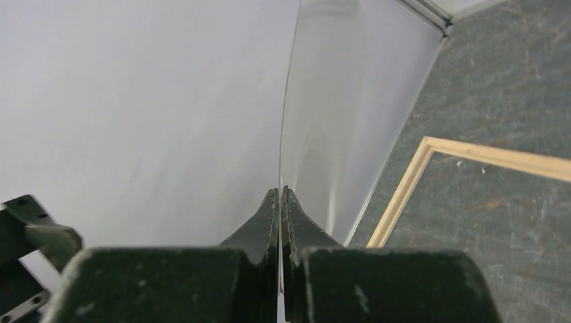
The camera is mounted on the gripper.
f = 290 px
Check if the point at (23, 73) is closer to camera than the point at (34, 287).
No.
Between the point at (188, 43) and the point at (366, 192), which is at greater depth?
The point at (366, 192).
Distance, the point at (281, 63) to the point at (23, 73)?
49.9 cm.
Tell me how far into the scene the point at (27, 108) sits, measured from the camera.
55.6 cm.
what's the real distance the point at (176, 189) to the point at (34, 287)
40.0 cm.
